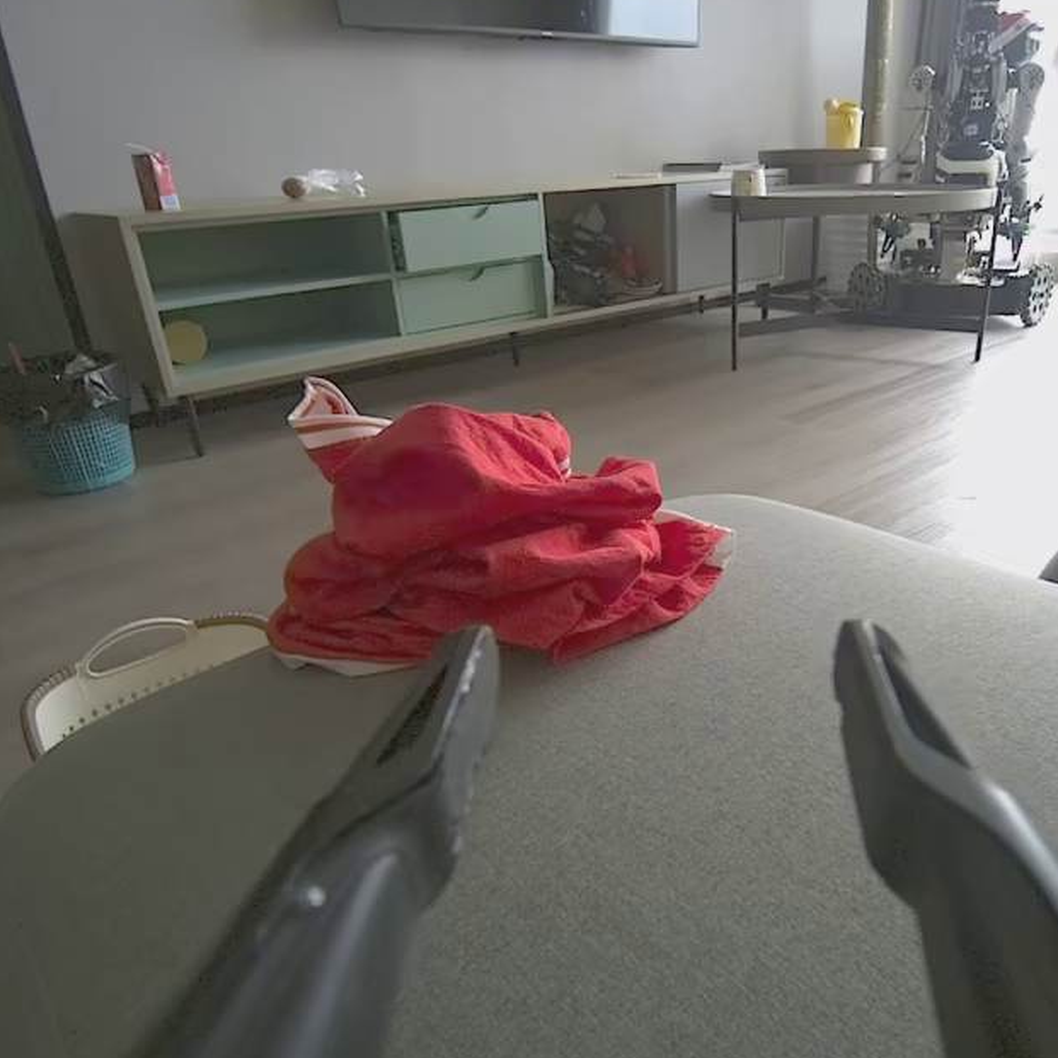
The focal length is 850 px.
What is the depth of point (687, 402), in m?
2.125
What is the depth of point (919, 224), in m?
2.996
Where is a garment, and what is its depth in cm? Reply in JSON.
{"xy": [532, 549], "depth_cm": 38.2}
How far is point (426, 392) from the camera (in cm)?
232.4
